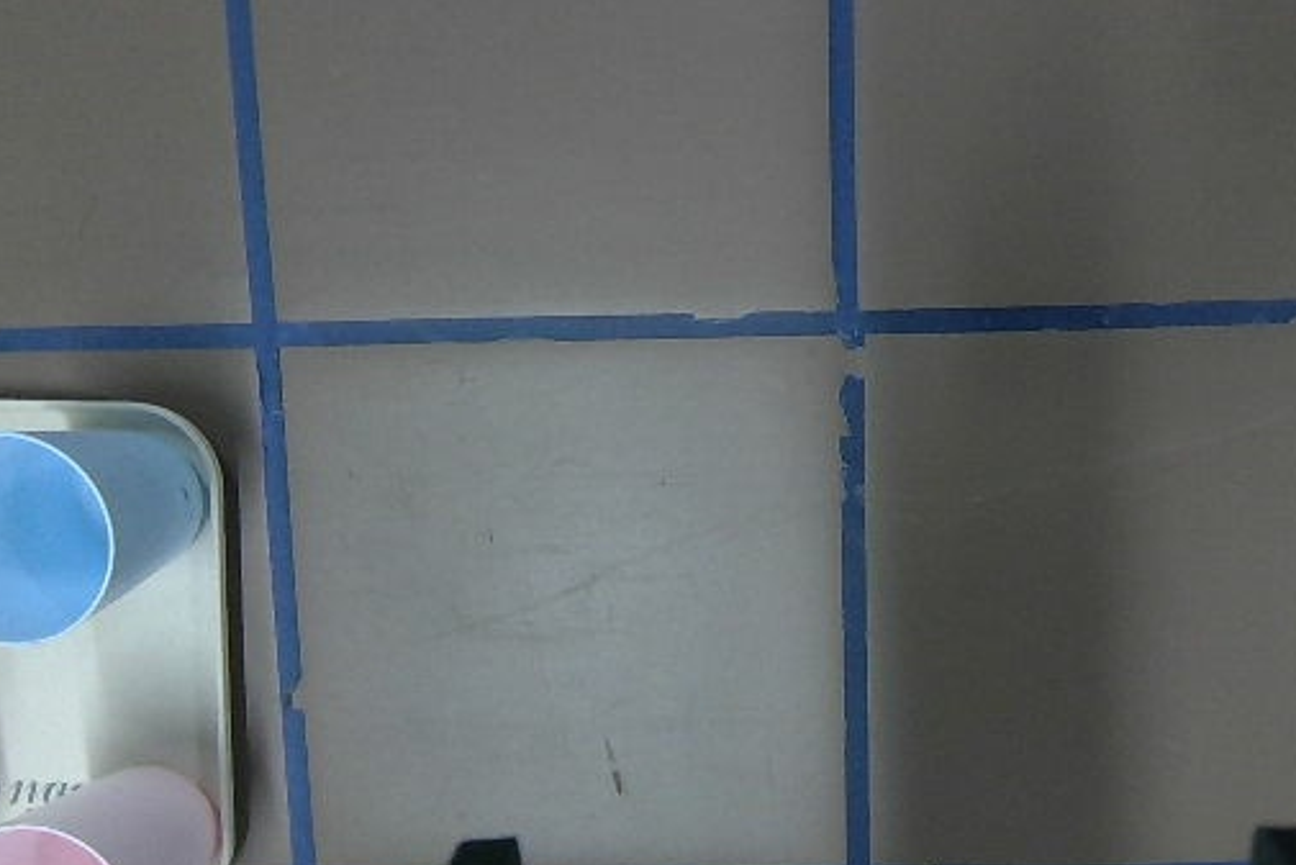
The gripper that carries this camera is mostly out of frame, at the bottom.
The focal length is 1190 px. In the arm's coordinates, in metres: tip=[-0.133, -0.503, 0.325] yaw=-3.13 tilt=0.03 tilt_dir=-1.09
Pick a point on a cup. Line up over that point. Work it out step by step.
Cup: at (70, 514)
Where the gripper would land: (836, 501)
Error right in the image ≈ -0.314 m
Error up in the image ≈ 0.002 m
Image right, in the arm's axes = (cos(yaw), sin(yaw)) = (cos(-3.13), sin(-3.13)) = (-1.000, -0.012)
Image up, in the arm's axes = (-sin(yaw), cos(yaw)) = (0.012, -1.000)
Move = error right × image right + error up × image up = -0.314 × (-1.000, -0.012) + 0.002 × (0.012, -1.000) = (0.314, 0.002) m
New position = tip + move = (-0.133, -0.503) + (0.314, 0.002) = (0.181, -0.501) m
Length of the move = √(0.314² + 0.002²) = 0.314 m
Lined up to begin with (within 0.02 m)? 0.314 ≥ 0.02, so no
